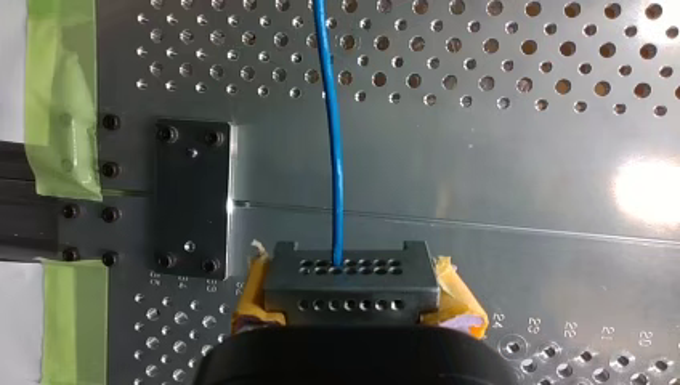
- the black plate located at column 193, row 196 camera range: 305 millimeters
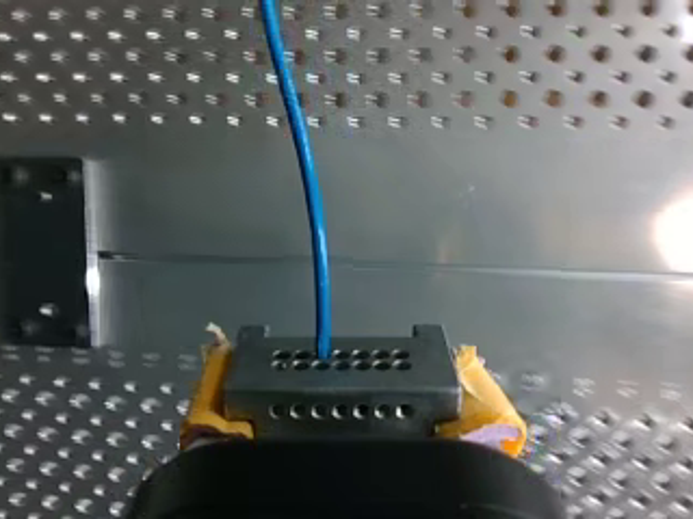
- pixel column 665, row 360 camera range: 313 millimeters
